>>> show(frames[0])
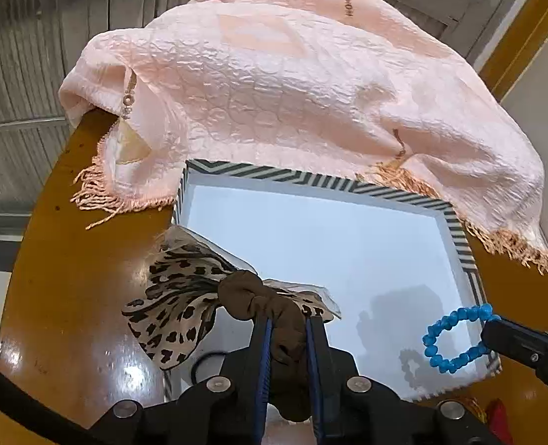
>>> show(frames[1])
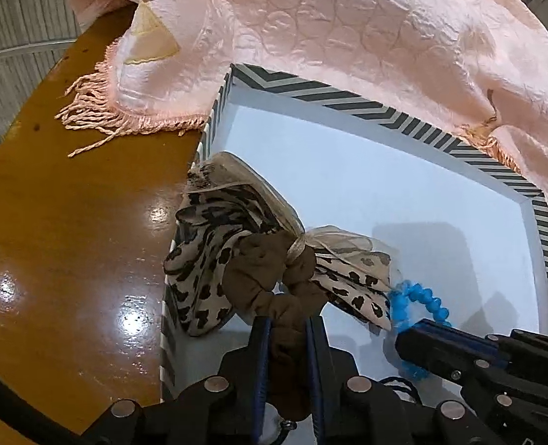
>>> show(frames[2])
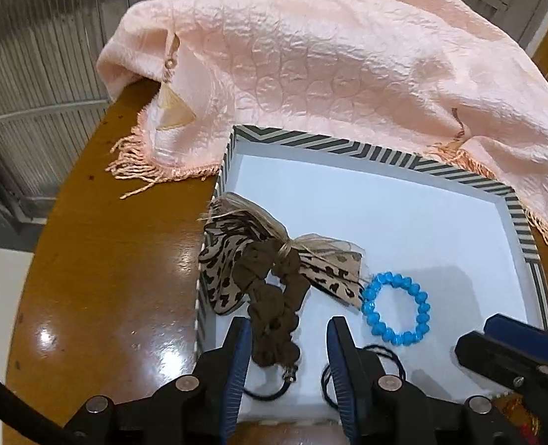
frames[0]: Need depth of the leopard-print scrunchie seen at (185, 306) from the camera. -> 14.6 cm
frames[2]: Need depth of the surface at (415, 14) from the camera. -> 32.4 cm
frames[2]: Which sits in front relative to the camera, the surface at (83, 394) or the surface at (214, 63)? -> the surface at (83, 394)
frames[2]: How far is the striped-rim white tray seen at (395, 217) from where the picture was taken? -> 27.1 cm
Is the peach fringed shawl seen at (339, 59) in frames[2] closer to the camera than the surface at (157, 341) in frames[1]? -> no
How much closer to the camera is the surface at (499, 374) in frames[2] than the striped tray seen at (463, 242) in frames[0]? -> 22.7 cm
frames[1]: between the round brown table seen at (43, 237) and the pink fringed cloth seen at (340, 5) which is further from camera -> the pink fringed cloth
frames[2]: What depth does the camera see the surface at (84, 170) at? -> 26.7 cm
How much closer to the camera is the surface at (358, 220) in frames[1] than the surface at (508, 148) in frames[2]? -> 11.5 cm
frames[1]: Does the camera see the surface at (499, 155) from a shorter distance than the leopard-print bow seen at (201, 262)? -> no
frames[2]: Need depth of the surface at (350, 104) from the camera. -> 31.9 cm
